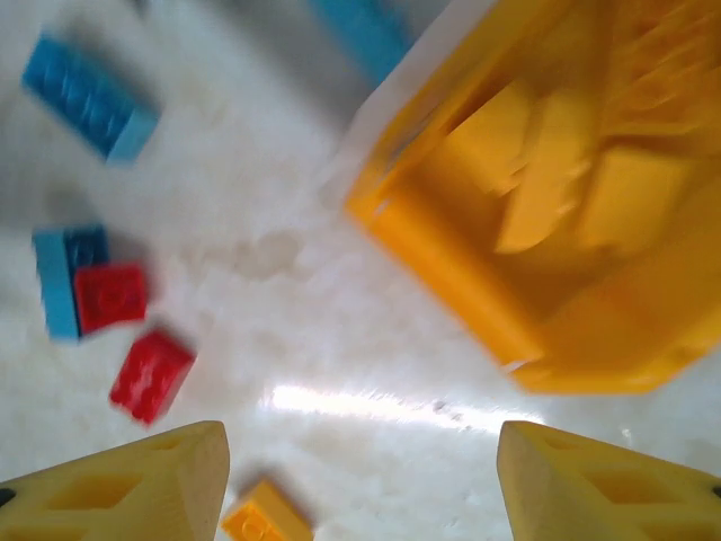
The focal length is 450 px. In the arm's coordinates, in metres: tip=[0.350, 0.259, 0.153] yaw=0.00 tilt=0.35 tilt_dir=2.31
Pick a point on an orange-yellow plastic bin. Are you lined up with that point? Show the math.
Orange-yellow plastic bin: at (451, 265)
Spot straight below the gripper: (427, 290)
Gap right in the image ≈ 0.013 m
Gap up in the image ≈ 0.021 m
Image right, in the arm's axes = (cos(yaw), sin(yaw)) = (cos(0.00), sin(0.00)) = (1.000, 0.000)
Image up, in the arm's axes = (-sin(yaw), cos(yaw)) = (0.000, 1.000)
Move = gap right · image right + gap up · image up = 0.013 · (1.000, 0.000) + 0.021 · (0.000, 1.000) = (0.013, 0.021) m
New position = tip + move = (0.350, 0.259) + (0.013, 0.021) = (0.363, 0.280) m
Distance to move = √(0.013² + 0.021²) = 0.025 m
Lined up (within 0.02 m)? 0.025 ≥ 0.02, so no
